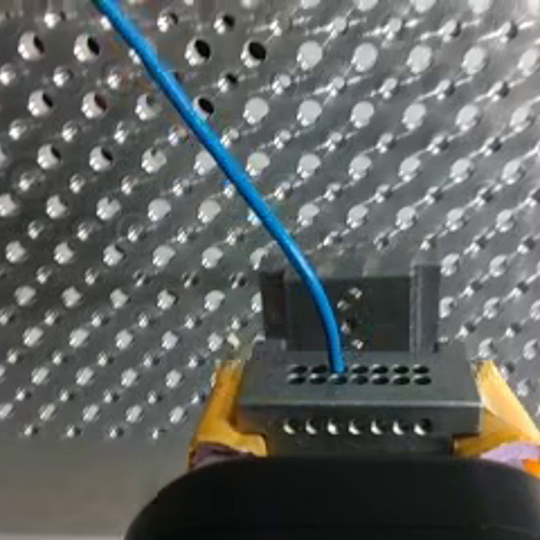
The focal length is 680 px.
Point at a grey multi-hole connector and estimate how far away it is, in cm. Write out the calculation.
Location: (390, 408)
Edge pixels: (248, 360), (466, 360)
Apparent size = 466 - 248 = 218 px
Actual size: about 4.0 cm
Depth = focal length * actual size / apparent size = 680 * 4.0 / 218 = 12.5 cm
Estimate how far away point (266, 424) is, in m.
0.115
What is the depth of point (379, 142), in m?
0.260
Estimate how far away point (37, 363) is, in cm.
30.5
